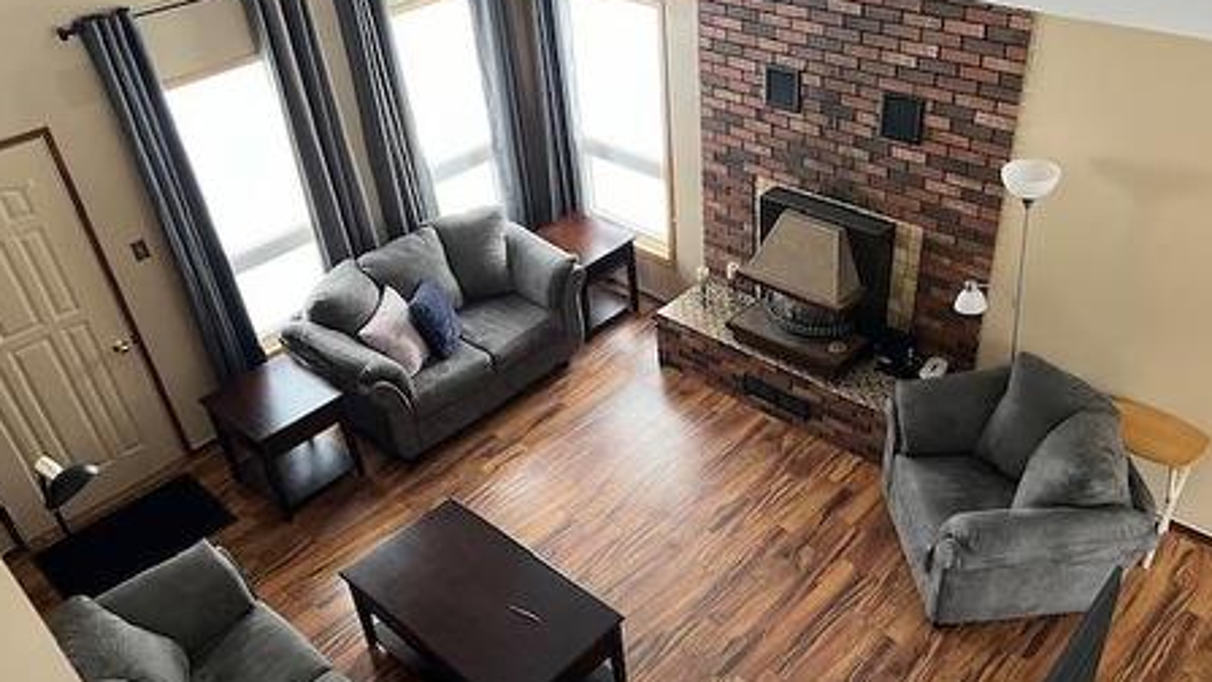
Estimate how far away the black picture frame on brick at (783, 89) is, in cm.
553.5
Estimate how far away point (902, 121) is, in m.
5.137
